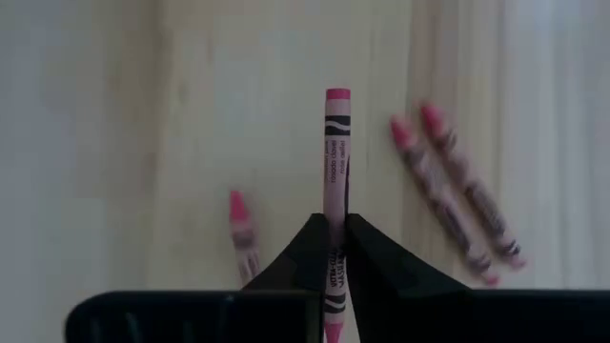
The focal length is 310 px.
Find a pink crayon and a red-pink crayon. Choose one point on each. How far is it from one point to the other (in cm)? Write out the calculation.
Pink crayon: pixel (244, 237), depth ≈ 13.0 cm
Red-pink crayon: pixel (441, 132), depth ≈ 14.5 cm
Difference across the image ≈ 10.1 cm
Depth difference = 14.5 - 13.0 = 1.5 cm
Distance = sqrt(difference across the image^2 + depth difference^2) = sqrt(10.1^2 + 1.5^2) = 10.2 cm
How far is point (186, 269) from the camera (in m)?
0.126
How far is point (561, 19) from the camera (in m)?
0.163
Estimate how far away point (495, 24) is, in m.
0.156
